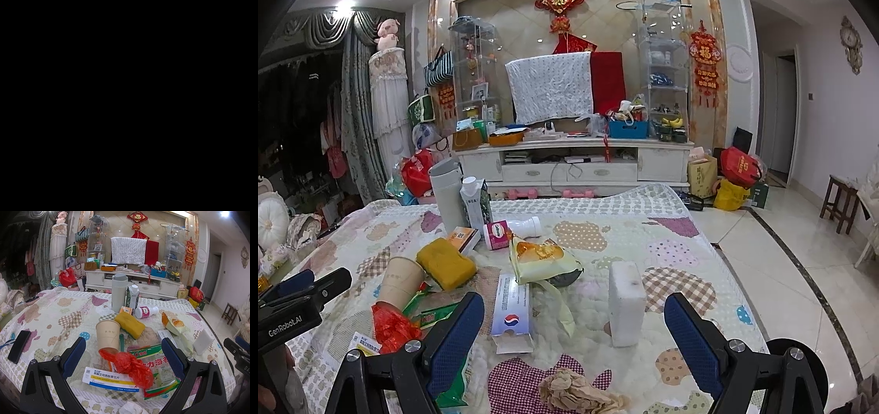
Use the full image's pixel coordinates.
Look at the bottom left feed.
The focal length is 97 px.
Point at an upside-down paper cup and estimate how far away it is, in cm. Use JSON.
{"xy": [108, 334], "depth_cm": 24.5}
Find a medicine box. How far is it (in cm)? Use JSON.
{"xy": [109, 380], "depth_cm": 17.0}
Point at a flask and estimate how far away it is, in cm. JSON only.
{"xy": [119, 292], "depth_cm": 40.1}
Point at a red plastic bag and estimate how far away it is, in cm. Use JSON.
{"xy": [132, 368], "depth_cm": 17.4}
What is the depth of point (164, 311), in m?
0.490
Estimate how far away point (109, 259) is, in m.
1.931
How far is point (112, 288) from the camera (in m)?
0.403
